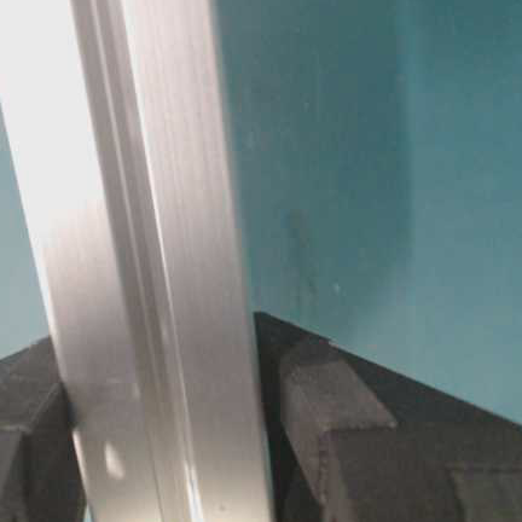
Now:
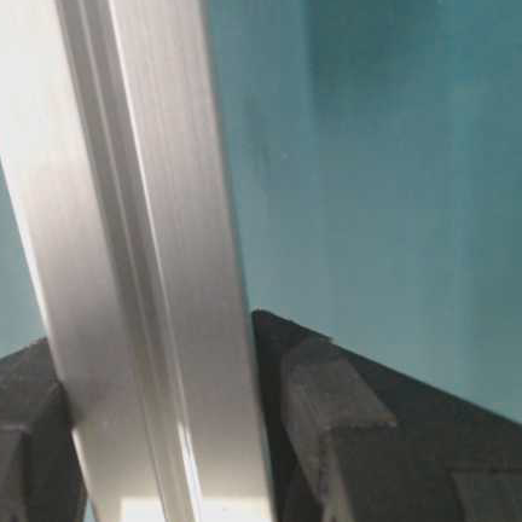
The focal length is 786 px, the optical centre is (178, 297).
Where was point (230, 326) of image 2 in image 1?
moved
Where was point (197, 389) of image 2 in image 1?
moved
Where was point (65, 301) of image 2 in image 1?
moved
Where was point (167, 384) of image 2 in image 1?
moved
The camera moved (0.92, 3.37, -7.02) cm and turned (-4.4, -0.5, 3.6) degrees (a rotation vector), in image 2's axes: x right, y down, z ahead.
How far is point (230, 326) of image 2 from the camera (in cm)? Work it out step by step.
In image 1: it moved, so can't triangulate
Depth ≈ 11.8 cm
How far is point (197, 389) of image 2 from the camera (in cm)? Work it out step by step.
In image 1: it moved, so can't triangulate
Depth ≈ 12.2 cm
